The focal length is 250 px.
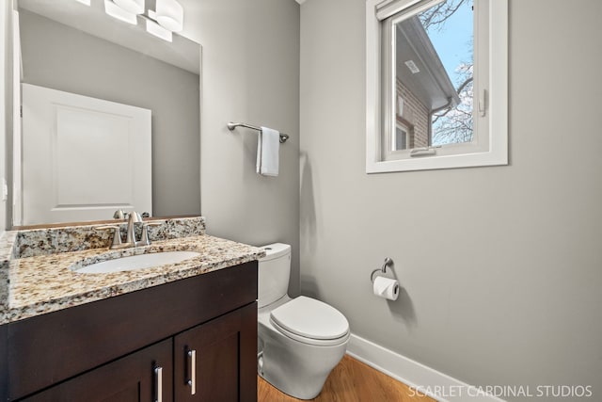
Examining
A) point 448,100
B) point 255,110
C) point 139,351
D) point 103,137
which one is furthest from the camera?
point 255,110

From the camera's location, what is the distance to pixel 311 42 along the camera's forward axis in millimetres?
1933

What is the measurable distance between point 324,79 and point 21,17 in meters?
1.53

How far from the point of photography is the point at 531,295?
1137 mm

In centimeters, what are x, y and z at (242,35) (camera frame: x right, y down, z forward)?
(-38, -106, 162)

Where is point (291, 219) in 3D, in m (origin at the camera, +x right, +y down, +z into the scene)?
(-0.08, 0.15, 1.96)

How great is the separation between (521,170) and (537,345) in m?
0.78

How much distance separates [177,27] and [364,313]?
198cm

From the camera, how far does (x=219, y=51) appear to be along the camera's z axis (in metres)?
1.51

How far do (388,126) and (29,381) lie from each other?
1804 millimetres

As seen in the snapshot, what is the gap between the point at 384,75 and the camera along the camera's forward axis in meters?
1.62

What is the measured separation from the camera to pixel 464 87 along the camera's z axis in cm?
136

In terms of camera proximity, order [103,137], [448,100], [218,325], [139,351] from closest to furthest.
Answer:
[139,351] < [218,325] < [103,137] < [448,100]

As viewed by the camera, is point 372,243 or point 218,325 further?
point 372,243

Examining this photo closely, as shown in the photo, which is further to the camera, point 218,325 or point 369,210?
point 369,210

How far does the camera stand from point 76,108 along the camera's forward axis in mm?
1045

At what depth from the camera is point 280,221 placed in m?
1.88

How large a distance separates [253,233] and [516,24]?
1.73m

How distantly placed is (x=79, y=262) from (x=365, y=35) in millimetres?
1892

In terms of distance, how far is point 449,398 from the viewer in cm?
132

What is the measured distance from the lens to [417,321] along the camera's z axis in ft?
4.76

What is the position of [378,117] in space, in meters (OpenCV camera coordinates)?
(0.49, -0.53, 1.60)

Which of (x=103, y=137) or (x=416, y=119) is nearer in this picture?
(x=103, y=137)
